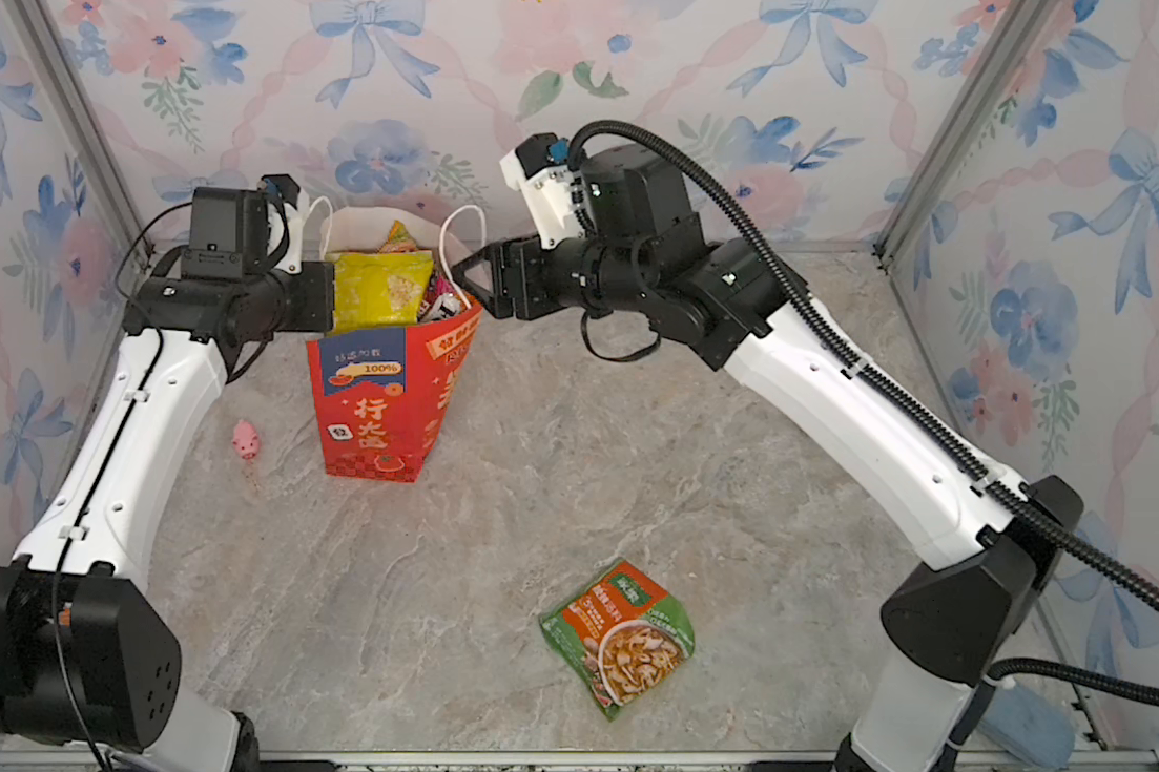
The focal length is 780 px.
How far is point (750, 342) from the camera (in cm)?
51.0
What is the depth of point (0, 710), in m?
0.45
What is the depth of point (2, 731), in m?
0.45
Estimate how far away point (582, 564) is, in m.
0.91
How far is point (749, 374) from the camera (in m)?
0.53
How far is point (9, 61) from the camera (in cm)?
93.8
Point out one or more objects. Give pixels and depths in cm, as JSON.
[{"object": "yellow snack packet", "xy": [372, 290], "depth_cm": 86.5}, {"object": "small pink toy", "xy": [246, 439], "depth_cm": 98.7}]
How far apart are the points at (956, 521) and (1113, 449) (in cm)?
55.5
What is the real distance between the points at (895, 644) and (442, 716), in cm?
46.4
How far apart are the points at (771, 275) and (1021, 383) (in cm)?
67.3
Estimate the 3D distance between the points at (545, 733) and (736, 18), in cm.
86.2
